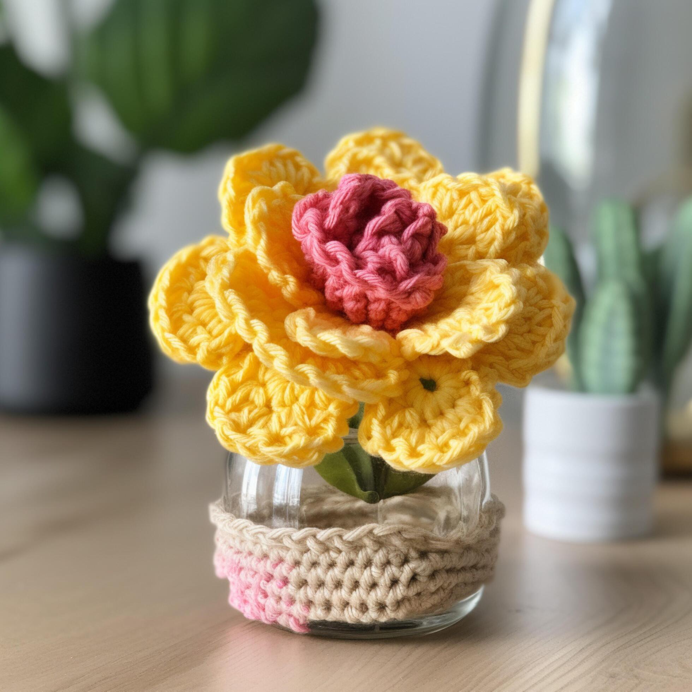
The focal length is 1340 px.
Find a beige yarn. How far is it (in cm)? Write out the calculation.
Location: (357, 566)
Edge pixels: (218, 564), (494, 564)
Apparent size = 494 − 218 = 276 px
Physical size ≈ 8.0 cm
Distance = focal length × physical size / apparent size = 1340 × 8.0 / 276 = 38.8 cm
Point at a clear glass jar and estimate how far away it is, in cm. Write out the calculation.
Location: (342, 510)
Edge pixels: (224, 503), (493, 555)
Apparent size = √((493 − 224)² + (555 − 503)²) = 274 px
Physical size ≈ 8.4 cm
Distance = focal length × physical size / apparent size = 1340 × 8.4 / 274 = 41.1 cm
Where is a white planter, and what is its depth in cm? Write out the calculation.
Location: (589, 464)
Edge pixels: (589, 540), (590, 395)
Apparent size = √((590 − 589)² + (540 − 395)²) = 145 px
Physical size ≈ 5.8 cm
Distance = focal length × physical size / apparent size = 1340 × 5.8 / 145 = 53.6 cm
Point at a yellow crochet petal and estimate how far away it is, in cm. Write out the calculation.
Location: (274, 341)
Edge pixels: (209, 272), (374, 400)
Apparent size = √((374 − 209)² + (400 − 272)²) = 209 px
Physical size ≈ 5.9 cm
Distance = focal length × physical size / apparent size = 1340 × 5.9 / 209 = 37.8 cm
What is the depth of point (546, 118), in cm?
71.5
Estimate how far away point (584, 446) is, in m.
0.532
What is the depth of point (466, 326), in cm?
37.3
